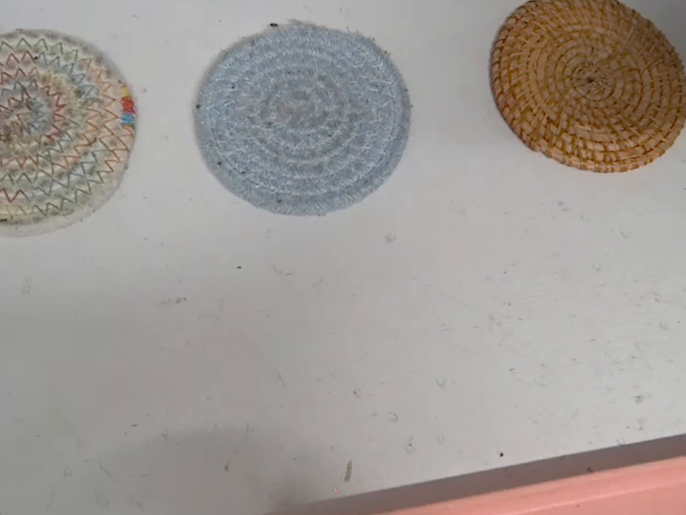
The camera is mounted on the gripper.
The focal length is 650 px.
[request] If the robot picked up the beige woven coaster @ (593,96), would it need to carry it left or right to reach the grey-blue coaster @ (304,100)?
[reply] left
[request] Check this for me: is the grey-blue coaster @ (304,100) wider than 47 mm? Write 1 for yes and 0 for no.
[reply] 1
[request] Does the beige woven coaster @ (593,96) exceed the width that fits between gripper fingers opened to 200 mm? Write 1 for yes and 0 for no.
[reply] 0
